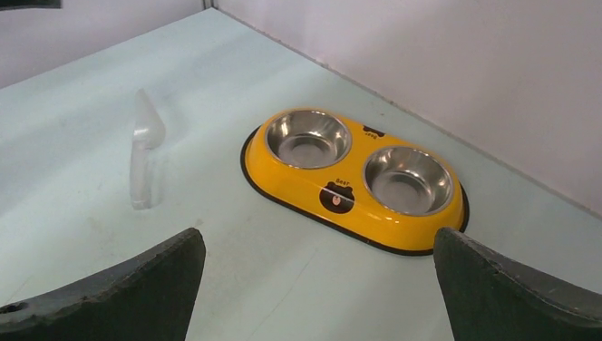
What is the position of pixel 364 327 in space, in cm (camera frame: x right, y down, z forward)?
(7.9, 19.4, 46.9)

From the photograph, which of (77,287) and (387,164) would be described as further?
(387,164)

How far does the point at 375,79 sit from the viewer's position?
0.795 meters

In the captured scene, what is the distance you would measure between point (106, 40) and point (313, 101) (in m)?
0.495

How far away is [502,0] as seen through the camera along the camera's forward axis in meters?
0.565

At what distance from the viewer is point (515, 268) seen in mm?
96

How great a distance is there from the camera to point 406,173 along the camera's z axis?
62.5 cm

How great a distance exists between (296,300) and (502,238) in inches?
12.81

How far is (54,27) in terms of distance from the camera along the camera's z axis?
0.803 metres

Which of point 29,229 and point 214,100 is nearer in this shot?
point 29,229

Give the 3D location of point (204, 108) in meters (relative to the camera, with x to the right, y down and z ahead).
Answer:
(-0.178, -0.114, 0.738)

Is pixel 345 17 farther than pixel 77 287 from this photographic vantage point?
Yes

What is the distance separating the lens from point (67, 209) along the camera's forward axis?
1.874ft

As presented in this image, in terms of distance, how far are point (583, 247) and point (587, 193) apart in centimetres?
10.2

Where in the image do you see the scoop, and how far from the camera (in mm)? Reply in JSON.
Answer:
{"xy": [146, 147], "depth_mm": 661}

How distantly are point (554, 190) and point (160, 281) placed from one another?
0.709m

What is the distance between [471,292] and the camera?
0.109m

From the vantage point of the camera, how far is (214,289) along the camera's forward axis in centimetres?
49.6
